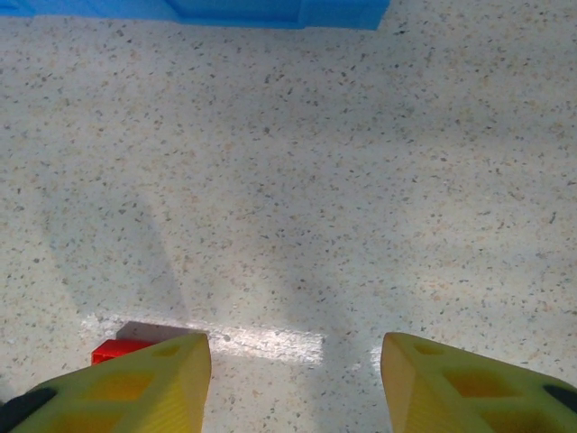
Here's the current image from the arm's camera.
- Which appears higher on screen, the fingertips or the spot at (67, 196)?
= the spot at (67, 196)
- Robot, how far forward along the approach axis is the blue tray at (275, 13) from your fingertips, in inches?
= 5.8
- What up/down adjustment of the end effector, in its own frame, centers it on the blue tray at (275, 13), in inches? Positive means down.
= -3.5
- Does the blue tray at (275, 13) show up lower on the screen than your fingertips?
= no
